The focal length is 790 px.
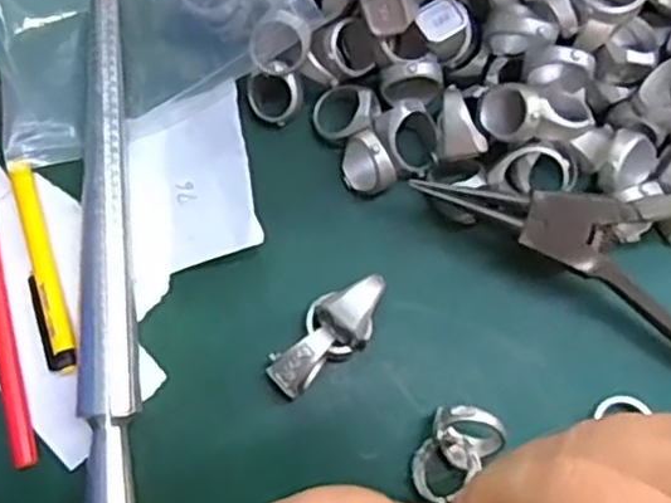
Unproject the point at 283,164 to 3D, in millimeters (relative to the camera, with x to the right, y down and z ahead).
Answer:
(-22, -37, 325)

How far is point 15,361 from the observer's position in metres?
0.291

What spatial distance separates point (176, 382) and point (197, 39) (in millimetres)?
139

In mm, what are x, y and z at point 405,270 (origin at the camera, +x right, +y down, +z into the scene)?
(28, 7, 319)

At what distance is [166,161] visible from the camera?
31.9 cm

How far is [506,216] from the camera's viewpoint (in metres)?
0.297

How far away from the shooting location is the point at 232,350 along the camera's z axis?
305 millimetres

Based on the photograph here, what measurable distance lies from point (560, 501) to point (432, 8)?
0.637 ft

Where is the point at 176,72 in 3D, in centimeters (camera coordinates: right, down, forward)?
(-6.6, -7.4, 31.8)

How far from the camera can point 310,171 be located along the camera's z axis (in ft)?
1.071

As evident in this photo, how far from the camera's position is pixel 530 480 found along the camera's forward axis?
0.632 feet

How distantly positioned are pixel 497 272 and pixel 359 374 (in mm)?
69

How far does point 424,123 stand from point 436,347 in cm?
9.1

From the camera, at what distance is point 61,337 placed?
291 mm

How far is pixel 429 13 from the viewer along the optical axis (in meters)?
0.307

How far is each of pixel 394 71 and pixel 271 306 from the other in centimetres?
10.5

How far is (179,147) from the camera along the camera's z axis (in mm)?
318

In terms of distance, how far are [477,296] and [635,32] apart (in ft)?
0.408
